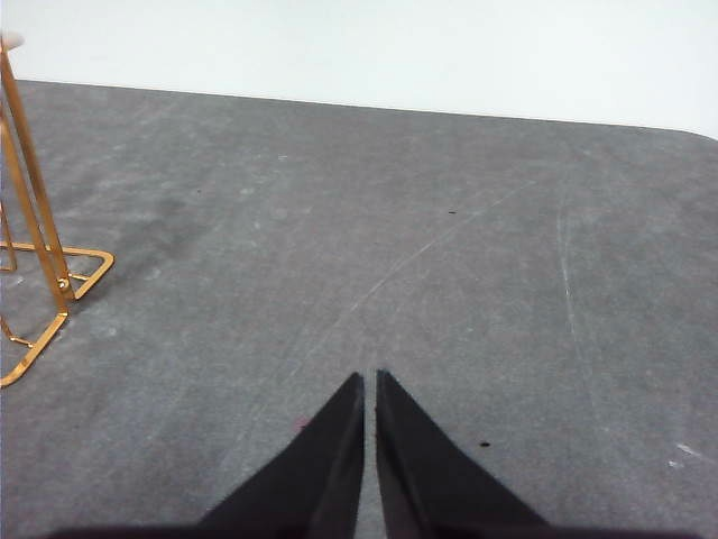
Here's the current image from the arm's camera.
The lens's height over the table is 21 cm.
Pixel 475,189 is 0 cm above the table.
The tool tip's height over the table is 12 cm.
